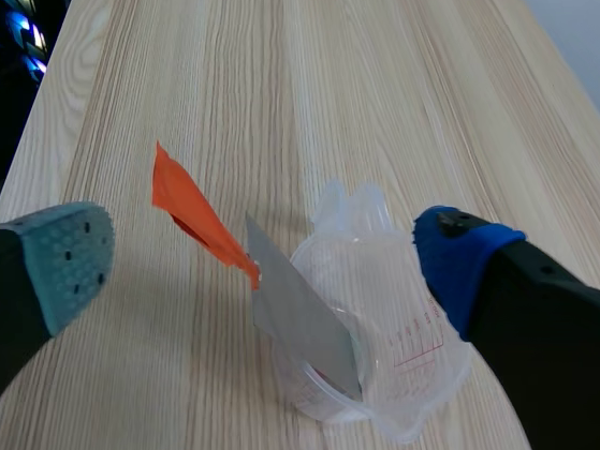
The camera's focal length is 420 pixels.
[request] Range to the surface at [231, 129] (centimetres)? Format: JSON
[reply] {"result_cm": 34.5}
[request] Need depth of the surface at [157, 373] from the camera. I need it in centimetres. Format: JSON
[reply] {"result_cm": 23.9}
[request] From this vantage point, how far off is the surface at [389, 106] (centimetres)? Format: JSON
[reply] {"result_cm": 41.2}
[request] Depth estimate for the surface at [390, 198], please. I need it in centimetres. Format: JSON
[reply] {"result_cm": 35.0}
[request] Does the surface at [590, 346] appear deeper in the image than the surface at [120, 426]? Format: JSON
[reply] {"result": false}
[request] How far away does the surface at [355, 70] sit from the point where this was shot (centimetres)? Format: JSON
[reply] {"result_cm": 42.9}
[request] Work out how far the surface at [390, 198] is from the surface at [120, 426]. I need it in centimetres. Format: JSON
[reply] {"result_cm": 24.7}
